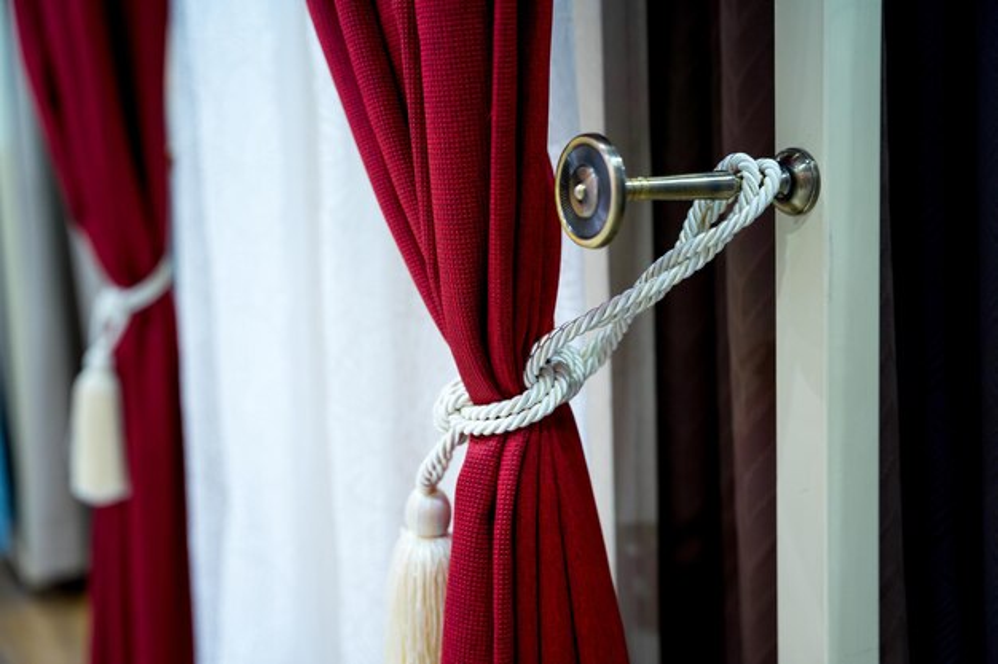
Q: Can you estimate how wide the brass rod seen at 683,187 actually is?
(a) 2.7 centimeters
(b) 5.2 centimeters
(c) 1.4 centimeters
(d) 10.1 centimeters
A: c
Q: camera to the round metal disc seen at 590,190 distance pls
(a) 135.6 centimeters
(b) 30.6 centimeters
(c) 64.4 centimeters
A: c
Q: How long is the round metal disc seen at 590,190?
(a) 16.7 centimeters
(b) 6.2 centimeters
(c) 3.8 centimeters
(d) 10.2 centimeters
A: b
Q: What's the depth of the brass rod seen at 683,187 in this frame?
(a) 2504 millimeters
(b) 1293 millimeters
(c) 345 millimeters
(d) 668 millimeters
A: d
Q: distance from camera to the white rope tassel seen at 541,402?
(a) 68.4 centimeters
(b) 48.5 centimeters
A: a
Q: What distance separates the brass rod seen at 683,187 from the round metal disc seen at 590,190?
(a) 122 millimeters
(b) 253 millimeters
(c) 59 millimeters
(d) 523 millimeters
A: c
